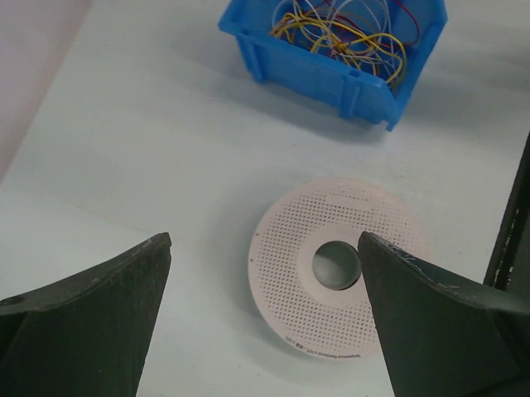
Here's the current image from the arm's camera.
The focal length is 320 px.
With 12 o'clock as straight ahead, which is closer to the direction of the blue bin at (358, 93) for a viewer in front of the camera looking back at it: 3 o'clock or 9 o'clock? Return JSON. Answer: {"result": "9 o'clock"}
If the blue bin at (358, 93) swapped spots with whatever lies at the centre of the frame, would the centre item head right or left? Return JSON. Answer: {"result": "right"}
